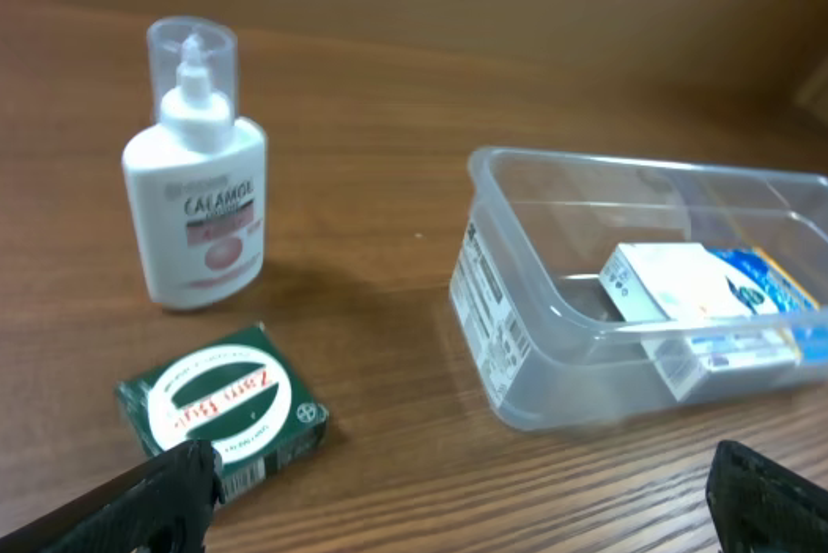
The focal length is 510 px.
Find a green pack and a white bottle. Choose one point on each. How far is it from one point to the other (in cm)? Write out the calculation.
Green pack: pixel (224, 396), depth ≈ 21.4 cm
White bottle: pixel (192, 158), depth ≈ 21.2 cm
Gap in the image plane ≈ 10.0 cm
Depth gap = 21.4 - 21.2 = 0.2 cm
Distance = sqrt(gap in the image plane^2 + depth gap^2) = sqrt(10.0^2 + 0.2^2) = 10.0 cm
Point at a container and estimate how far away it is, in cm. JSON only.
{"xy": [564, 205], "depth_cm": 32.4}
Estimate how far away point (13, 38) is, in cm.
40.3
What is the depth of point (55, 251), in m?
0.27
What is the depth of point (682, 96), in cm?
76.8
